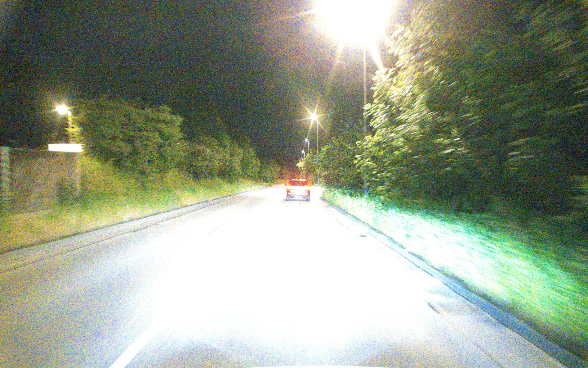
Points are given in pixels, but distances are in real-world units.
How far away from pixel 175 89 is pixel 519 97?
4094 centimetres

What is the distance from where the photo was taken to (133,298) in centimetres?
658

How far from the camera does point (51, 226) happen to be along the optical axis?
11892mm

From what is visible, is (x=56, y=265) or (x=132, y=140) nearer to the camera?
(x=56, y=265)

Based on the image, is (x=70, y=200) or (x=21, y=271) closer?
(x=21, y=271)

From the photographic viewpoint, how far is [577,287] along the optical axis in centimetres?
445

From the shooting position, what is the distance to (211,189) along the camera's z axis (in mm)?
35016

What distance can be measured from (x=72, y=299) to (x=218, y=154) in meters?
32.1

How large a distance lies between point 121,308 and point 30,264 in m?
4.15

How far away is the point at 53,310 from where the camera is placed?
19.7ft

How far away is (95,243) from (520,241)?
9596mm

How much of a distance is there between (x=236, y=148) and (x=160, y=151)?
112 feet

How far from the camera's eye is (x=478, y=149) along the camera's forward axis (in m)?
8.43

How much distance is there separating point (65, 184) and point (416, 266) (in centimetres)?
1026

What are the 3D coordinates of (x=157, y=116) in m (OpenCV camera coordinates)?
(-6.65, -3.11, 24.48)

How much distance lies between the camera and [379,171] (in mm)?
15819

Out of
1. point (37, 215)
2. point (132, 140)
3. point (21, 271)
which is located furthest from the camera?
point (132, 140)

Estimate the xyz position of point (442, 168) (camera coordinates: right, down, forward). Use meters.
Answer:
(3.22, -0.32, 10.82)

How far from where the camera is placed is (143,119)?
2343 cm

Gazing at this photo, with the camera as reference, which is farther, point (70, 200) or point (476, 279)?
point (70, 200)

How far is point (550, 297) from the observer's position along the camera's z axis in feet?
15.8

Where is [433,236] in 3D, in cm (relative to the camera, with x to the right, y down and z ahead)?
(257, 92, 917)

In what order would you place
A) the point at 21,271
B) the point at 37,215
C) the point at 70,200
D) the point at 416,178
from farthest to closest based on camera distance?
the point at 70,200 > the point at 37,215 > the point at 416,178 > the point at 21,271
